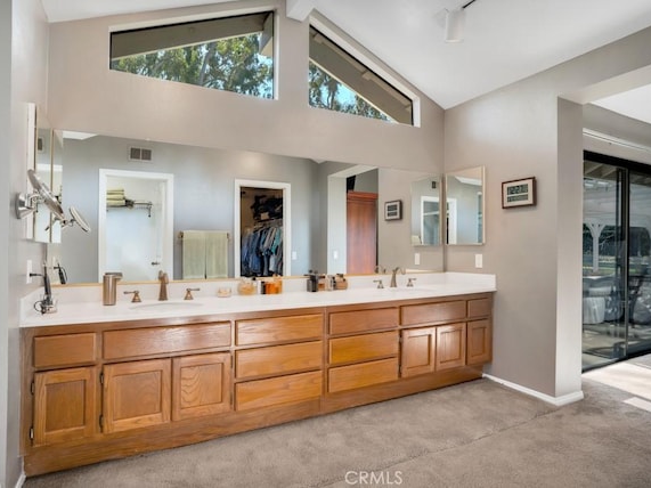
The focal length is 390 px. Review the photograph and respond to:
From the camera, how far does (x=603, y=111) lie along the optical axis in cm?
369

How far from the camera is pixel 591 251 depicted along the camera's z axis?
3907 millimetres

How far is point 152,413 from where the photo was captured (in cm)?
213

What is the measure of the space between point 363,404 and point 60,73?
9.89 feet

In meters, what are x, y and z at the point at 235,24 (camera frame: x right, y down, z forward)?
(-0.71, -1.71, 3.00)

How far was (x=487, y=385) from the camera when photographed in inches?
133

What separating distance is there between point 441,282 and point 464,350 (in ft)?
2.50

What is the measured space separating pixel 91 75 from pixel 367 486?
114 inches

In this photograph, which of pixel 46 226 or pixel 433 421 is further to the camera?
pixel 433 421

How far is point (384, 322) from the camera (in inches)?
114

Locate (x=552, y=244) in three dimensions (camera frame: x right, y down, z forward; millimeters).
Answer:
(1751, 5, 3018)

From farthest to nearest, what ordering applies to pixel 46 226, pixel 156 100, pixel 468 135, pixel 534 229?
pixel 468 135 → pixel 534 229 → pixel 156 100 → pixel 46 226

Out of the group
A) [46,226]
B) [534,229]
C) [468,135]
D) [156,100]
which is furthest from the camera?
[468,135]

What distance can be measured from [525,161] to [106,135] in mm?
3159

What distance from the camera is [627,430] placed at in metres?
2.59

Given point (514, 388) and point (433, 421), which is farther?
point (514, 388)

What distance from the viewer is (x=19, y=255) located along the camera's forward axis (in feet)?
6.05

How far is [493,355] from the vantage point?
3507mm

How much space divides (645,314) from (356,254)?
11.7 ft

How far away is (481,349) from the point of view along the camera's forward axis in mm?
3458

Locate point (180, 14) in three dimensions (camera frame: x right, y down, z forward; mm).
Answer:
(-1031, -1633, 2724)

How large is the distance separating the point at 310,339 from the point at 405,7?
2493mm
